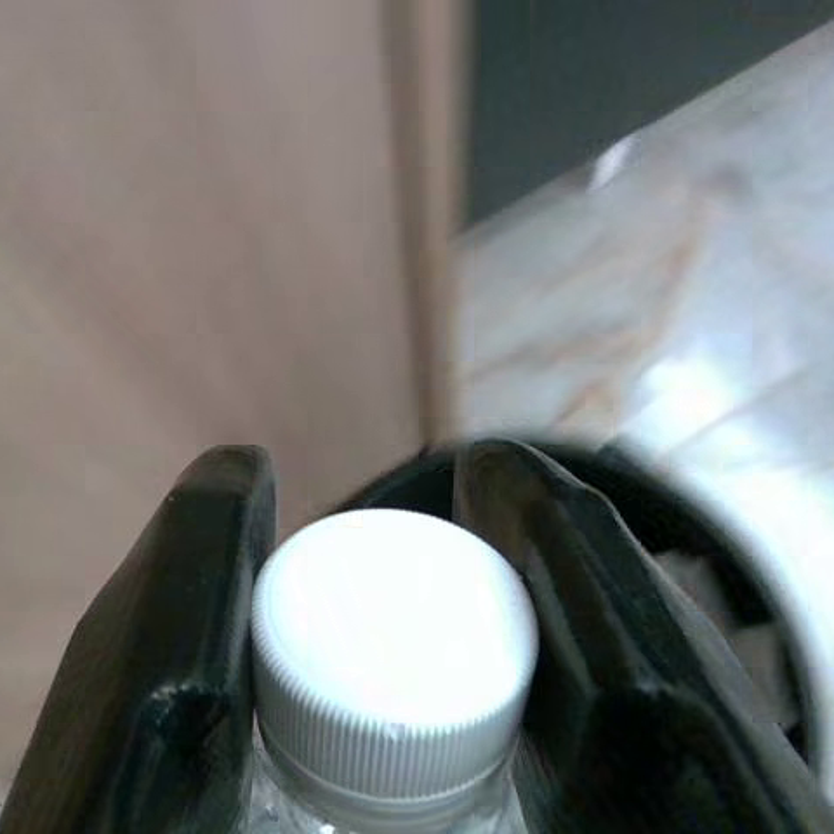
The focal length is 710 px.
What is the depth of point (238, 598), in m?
0.065
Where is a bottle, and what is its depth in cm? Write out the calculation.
Pixel: (395, 624)
Endpoints: (254, 669), (530, 678)
Size in the image = sqrt((530 - 254)^2 + (678 - 669)^2) = 276 px
True size ≈ 2.5 cm
Distance from the camera = focal length * true size / size in the image = 710 * 2.5 / 276 = 6.4 cm
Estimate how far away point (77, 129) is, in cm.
15.4
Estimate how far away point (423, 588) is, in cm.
7.0
